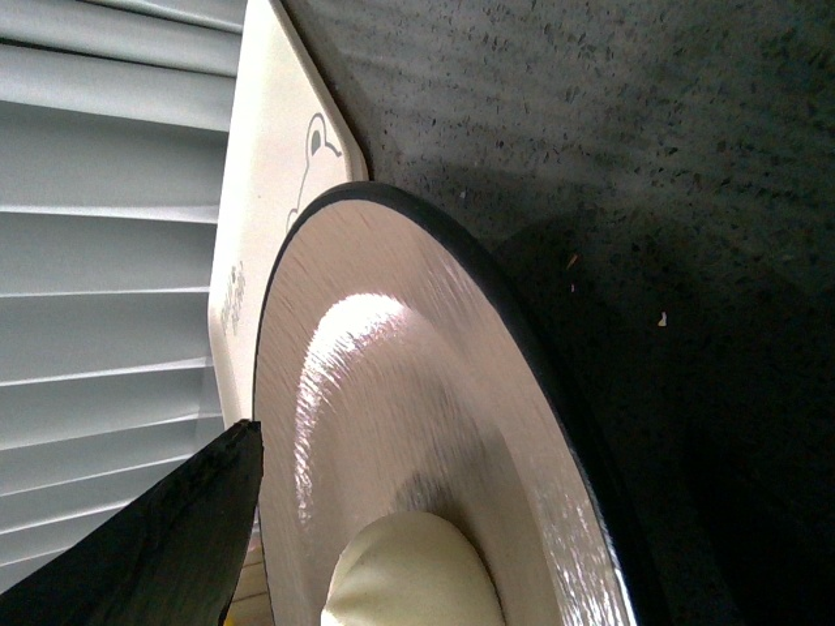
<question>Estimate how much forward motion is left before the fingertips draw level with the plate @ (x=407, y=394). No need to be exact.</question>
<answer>6 cm</answer>
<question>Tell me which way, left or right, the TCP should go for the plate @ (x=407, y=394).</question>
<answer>left</answer>
